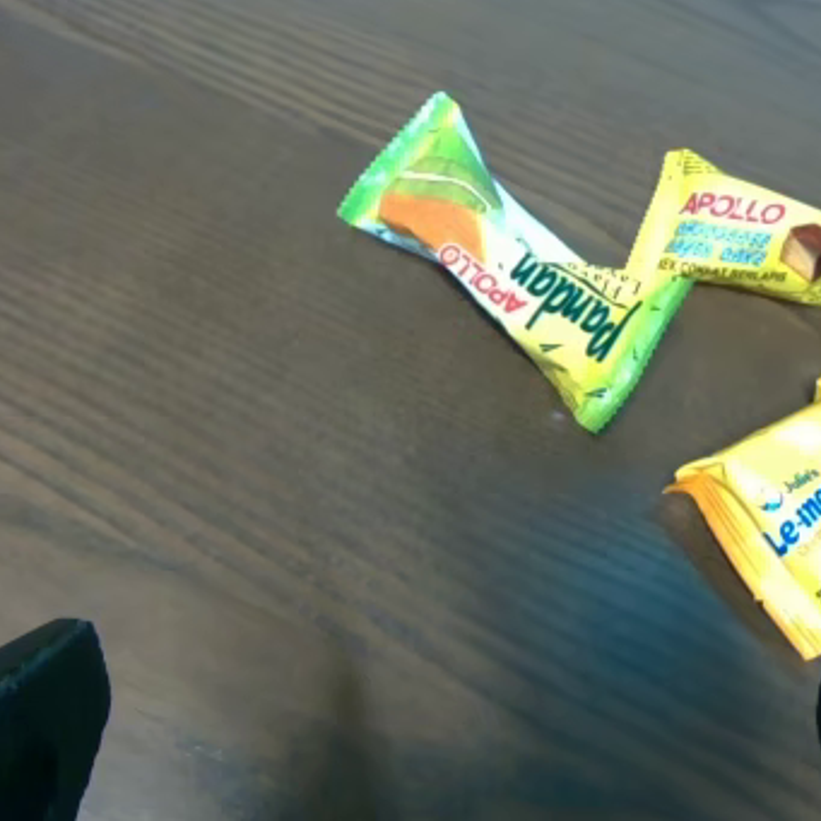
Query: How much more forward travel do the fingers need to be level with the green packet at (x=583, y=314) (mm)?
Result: 155
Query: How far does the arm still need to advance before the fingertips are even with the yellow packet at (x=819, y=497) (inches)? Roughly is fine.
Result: 4
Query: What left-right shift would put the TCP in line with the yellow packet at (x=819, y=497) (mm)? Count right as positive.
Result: +101
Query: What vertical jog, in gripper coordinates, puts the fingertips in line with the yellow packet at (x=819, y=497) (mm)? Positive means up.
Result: -51
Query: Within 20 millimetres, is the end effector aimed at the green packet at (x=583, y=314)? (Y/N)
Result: N
